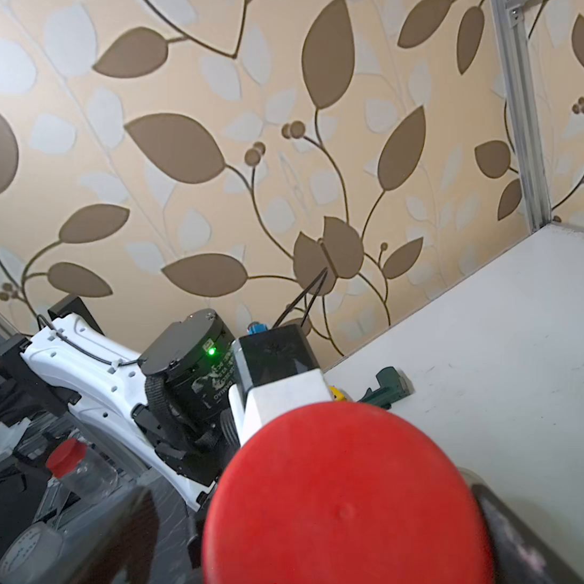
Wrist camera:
> left/right distance from the fingertips to the red lid at (345,537)
I need it in centimetres.
0.8cm right
